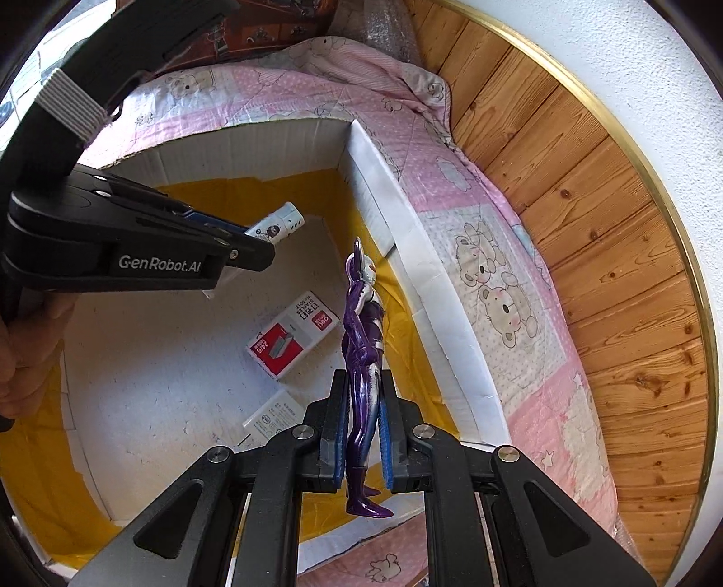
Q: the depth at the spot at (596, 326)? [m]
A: 0.293 m
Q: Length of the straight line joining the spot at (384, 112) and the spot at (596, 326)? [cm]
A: 45.7 cm
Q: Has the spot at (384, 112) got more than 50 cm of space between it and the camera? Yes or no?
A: no
